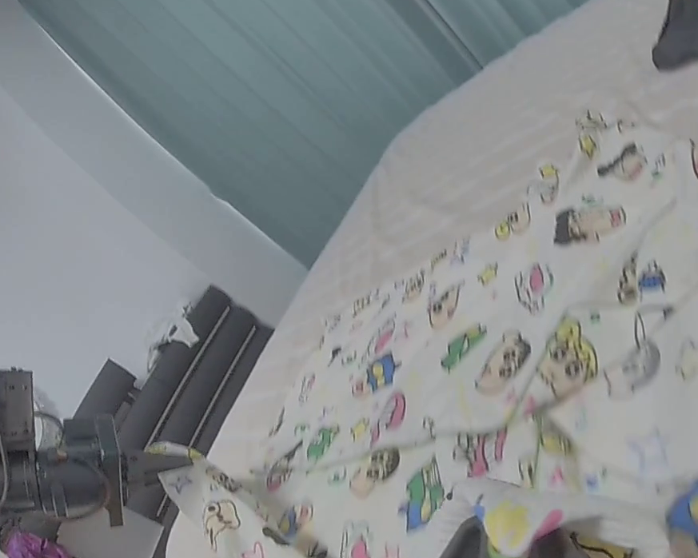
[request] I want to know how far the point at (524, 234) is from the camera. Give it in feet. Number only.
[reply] 1.2
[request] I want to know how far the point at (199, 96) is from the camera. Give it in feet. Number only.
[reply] 6.8
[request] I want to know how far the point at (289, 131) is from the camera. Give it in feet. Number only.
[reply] 6.8
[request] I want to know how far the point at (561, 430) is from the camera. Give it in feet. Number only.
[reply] 0.6
